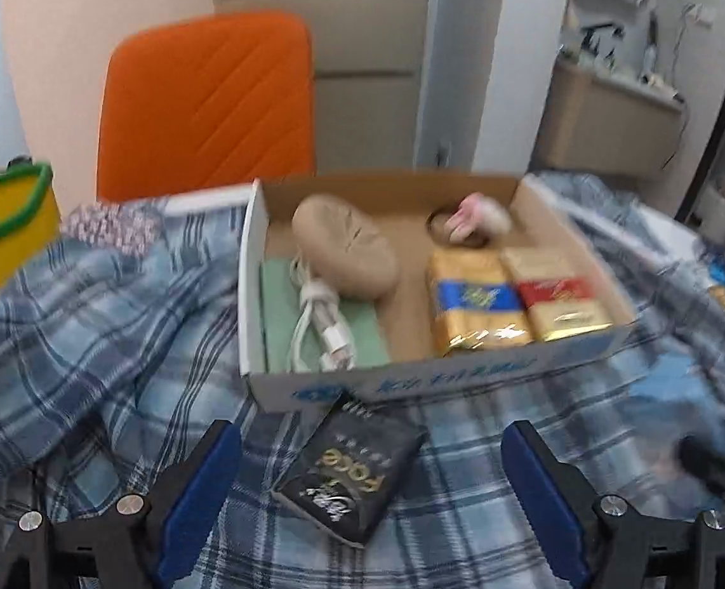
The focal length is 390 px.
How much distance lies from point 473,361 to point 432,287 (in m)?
0.078

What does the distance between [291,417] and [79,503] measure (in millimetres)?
134

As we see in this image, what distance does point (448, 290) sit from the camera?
9.62 inches

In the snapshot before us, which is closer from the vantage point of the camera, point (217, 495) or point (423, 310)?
point (217, 495)

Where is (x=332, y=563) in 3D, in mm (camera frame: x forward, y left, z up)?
(145, 14, -120)

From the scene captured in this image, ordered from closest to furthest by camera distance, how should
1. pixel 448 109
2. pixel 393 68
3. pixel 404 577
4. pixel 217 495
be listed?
pixel 217 495, pixel 404 577, pixel 393 68, pixel 448 109

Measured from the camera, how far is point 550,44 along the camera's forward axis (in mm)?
948

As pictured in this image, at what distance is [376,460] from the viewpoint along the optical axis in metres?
0.160

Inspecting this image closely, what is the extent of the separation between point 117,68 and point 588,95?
53.59 inches

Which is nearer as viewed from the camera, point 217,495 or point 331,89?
point 217,495

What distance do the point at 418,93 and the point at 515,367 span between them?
0.951m

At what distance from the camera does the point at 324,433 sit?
17.3 centimetres

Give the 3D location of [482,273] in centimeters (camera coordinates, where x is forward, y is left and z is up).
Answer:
(25.9, -8.2, 1.5)

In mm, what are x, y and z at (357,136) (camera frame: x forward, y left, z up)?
(1004, 15, 432)

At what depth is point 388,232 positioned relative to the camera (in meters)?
0.317

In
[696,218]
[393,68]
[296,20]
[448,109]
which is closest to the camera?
[296,20]

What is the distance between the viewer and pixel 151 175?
530 millimetres

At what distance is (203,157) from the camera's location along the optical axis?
1.718 ft

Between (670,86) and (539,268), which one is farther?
(670,86)

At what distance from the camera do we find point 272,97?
472mm

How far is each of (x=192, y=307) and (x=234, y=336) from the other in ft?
0.131

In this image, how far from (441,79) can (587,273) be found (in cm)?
134.6

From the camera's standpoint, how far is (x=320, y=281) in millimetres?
234
